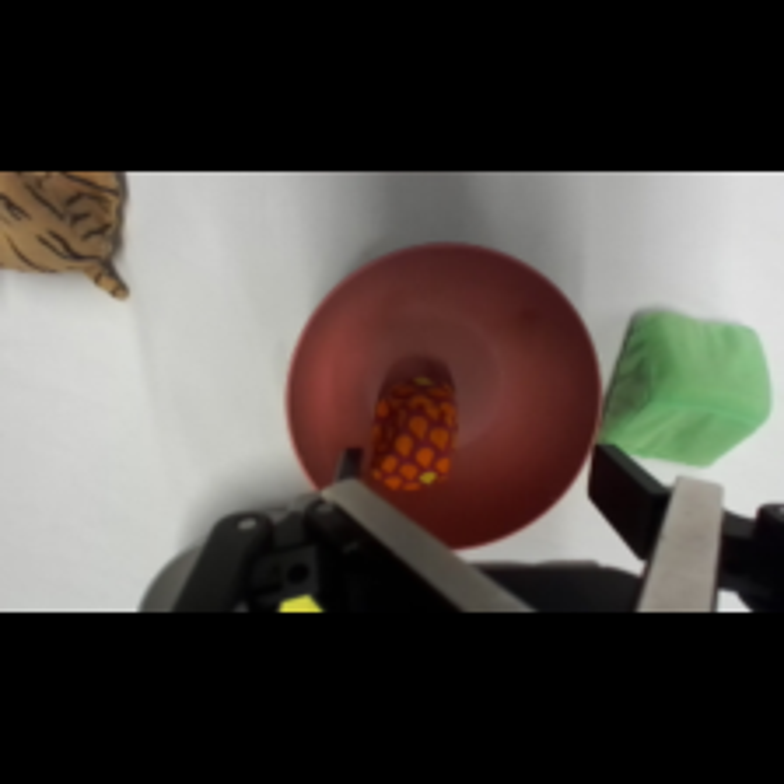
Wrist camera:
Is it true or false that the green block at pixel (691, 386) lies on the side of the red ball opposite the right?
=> False.
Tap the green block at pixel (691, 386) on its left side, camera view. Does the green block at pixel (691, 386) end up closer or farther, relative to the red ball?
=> Farther.
